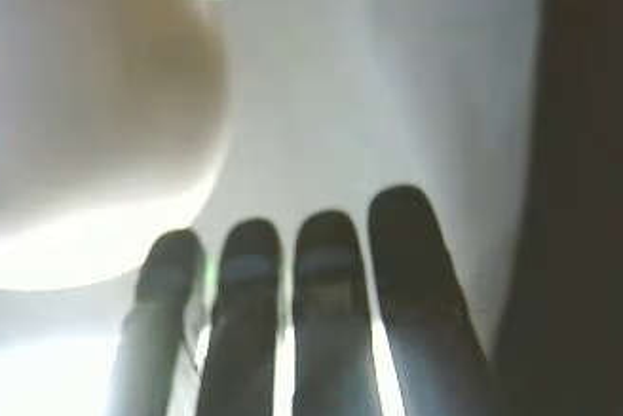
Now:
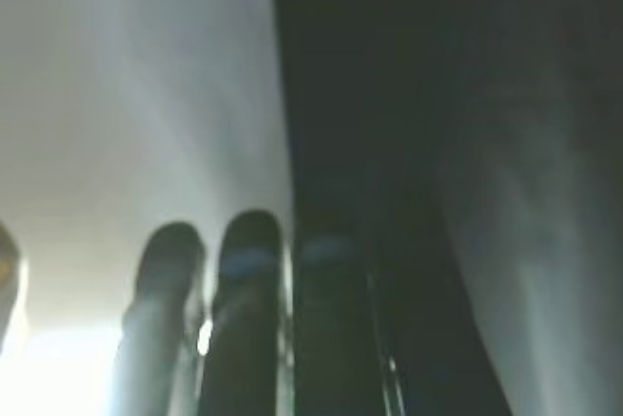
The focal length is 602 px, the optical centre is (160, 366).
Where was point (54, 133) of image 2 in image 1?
[263, 102]
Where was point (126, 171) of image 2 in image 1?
[336, 148]
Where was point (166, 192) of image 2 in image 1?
[378, 174]
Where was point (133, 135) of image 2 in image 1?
[351, 109]
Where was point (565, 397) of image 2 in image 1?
out of view
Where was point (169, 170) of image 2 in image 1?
[386, 149]
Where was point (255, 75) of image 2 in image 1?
[507, 45]
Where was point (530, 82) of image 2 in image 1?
out of view
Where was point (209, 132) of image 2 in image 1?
[440, 109]
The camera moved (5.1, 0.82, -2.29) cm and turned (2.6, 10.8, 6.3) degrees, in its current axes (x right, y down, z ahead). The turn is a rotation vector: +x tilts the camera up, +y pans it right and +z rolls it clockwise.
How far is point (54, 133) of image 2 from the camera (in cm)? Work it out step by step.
In image 1: (263, 102)
Lens distortion: small
Without the rotation = (263, 102) rotated by (-2.6, -10.8, -6.3) degrees = (121, 133)
Parallax in x = 121 - 54 = 67 px
Pixels from centre = 121 - 160 = -39 px
Depth = (focal length · move right - pixels from centre · move ahead) / parallax = (602 · 5.1 - (-39) · (-2.29)) / 67 = (3070.2 - 89.31) / 67 = 2980.89 / 67 = 44.5 cm
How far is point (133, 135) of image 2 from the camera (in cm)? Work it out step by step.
In image 1: (351, 109)
Lens distortion: small
Without the rotation = (351, 109) rotated by (-2.6, -10.8, -6.3) degrees = (204, 137)
Parallax in x = 204 - 133 = 71 px
Pixels from centre = 204 - 160 = 44 px
Depth = (focal length · move right - pixels from centre · move ahead) / parallax = (602 · 5.1 - 44 · (-2.29)) / 71 = (3070.2 - (-100.76)) / 71 = 3170.96 / 71 = 44.7 cm
